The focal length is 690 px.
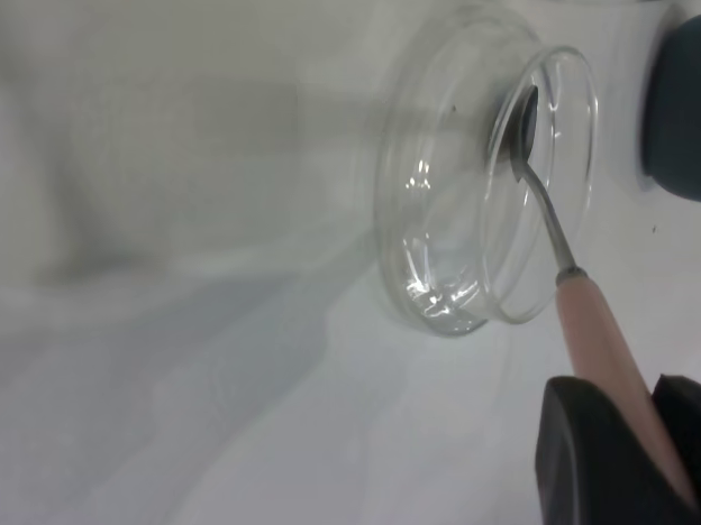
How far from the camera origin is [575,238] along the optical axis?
0.982 ft

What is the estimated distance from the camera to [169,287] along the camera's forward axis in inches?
5.24

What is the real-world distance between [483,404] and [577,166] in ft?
0.343

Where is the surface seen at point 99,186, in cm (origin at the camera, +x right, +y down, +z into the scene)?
(-4.2, -1.3, 11.7)

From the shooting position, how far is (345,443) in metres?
0.193

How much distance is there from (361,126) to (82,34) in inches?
2.96

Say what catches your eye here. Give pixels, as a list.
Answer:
- pink handle (594, 332)

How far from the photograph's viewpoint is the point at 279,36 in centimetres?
14.3

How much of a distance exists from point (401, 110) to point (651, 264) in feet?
0.916

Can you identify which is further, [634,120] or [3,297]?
[634,120]

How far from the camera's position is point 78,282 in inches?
4.62

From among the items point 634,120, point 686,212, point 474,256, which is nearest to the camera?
point 474,256

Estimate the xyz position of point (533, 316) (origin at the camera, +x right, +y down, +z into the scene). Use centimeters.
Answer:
(7.2, 2.2, 27.2)

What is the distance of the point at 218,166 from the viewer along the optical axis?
13.7 centimetres

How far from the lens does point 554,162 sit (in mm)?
262

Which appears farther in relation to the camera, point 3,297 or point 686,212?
point 686,212

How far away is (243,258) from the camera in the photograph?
0.147 meters

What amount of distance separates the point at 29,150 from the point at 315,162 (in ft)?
0.220
